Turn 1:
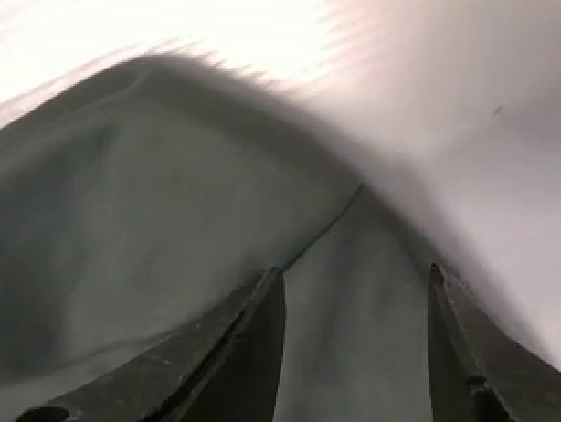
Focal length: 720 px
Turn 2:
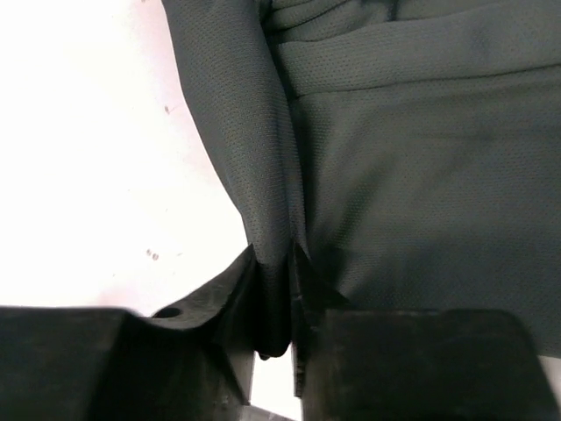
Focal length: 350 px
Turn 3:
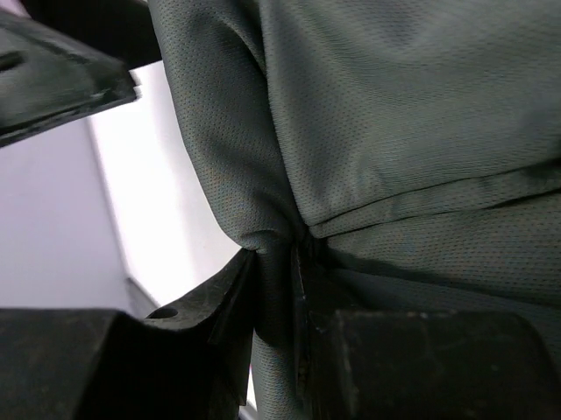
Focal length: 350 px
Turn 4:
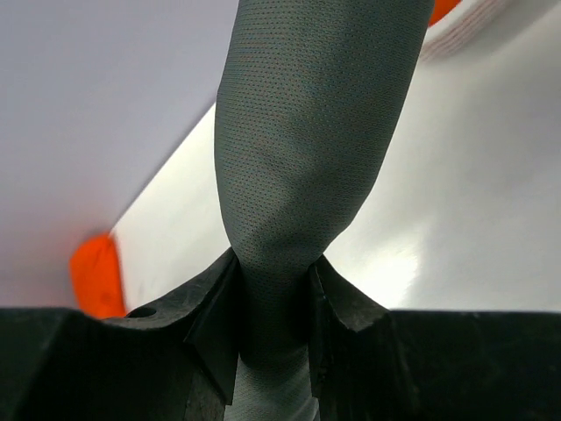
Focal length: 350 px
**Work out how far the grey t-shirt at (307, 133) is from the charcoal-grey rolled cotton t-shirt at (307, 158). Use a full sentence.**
The segment joining the grey t-shirt at (307, 133) and the charcoal-grey rolled cotton t-shirt at (307, 158) has a length of 7mm.

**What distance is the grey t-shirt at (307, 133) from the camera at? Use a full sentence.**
From the lens, the grey t-shirt at (307, 133) is about 95mm away.

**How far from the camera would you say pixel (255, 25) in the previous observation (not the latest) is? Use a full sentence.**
Measured from the camera, pixel (255, 25) in the previous observation (not the latest) is 121mm away.

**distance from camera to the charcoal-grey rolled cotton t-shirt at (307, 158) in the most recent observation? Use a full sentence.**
The estimated depth of the charcoal-grey rolled cotton t-shirt at (307, 158) in the most recent observation from the camera is 97mm.

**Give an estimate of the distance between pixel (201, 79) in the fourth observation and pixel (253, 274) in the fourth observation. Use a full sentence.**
A straight line from pixel (201, 79) in the fourth observation to pixel (253, 274) in the fourth observation would be 475mm long.

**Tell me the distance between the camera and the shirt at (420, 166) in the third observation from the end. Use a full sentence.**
The distance from the camera to the shirt at (420, 166) in the third observation from the end comes out to 124mm.

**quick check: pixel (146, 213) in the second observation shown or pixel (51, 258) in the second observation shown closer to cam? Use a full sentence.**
Comparing pixel (146, 213) in the second observation shown with pixel (51, 258) in the second observation shown, the nearer to the camera is pixel (146, 213) in the second observation shown.

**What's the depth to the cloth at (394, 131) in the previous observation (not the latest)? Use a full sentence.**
Along the camera's viewing axis, the cloth at (394, 131) in the previous observation (not the latest) is 99mm out.

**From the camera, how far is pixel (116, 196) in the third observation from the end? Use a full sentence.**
The image puts pixel (116, 196) in the third observation from the end at a depth of 202mm.

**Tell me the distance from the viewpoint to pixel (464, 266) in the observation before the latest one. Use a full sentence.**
Judging by eye, pixel (464, 266) in the observation before the latest one is 94mm from the camera.

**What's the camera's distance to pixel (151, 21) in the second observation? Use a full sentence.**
The range from the camera to pixel (151, 21) in the second observation is 163mm.

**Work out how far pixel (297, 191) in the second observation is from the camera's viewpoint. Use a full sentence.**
The distance between the lens and pixel (297, 191) in the second observation is 134mm.

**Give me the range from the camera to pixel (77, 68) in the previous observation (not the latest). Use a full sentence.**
Pixel (77, 68) in the previous observation (not the latest) appears at a camera distance of 115mm.

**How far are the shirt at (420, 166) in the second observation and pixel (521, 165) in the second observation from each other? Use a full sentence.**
The straight-line distance between the shirt at (420, 166) in the second observation and pixel (521, 165) in the second observation is 31mm.

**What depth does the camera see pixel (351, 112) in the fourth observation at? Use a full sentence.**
From where the picture was taken, pixel (351, 112) in the fourth observation is about 97mm away.

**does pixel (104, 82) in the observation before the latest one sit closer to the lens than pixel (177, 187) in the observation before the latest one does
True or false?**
true

